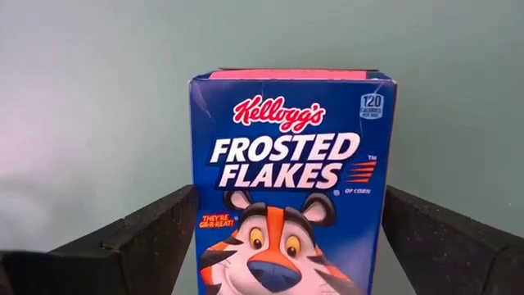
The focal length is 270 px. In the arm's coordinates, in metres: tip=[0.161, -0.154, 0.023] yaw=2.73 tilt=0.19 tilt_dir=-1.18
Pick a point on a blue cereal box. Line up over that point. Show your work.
Blue cereal box: at (291, 125)
Where the gripper would land: (288, 196)
Gap right in the picture ≈ 0.001 m
Gap up in the picture ≈ 0.031 m
Picture right, in the arm's axes = (cos(yaw), sin(yaw)) = (cos(2.73), sin(2.73)) = (-0.916, 0.400)
Picture up, in the arm's axes = (-sin(yaw), cos(yaw)) = (-0.400, -0.916)
Move = gap right × picture right + gap up × picture up = 0.001 × (-0.916, 0.400) + 0.031 × (-0.400, -0.916) = (-0.013, -0.028) m
Goal = tip + move = (0.161, -0.154) + (-0.013, -0.028) = (0.148, -0.182) m
Length of the move = √((-0.013)² + (-0.028)²) = 0.031 m
Lined up before the move (within 0.02 m)? 0.031 ≥ 0.02, so no
